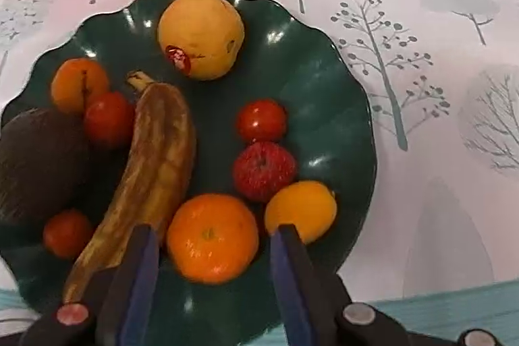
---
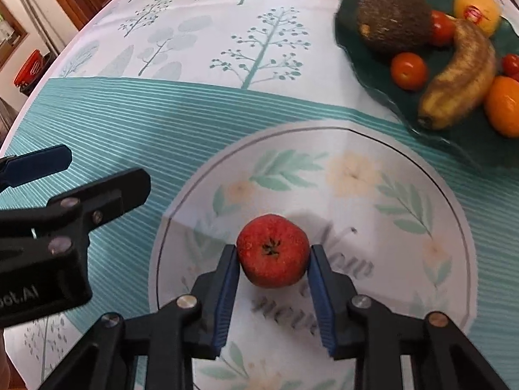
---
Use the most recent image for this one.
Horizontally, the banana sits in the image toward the right.
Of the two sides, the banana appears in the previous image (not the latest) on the left.
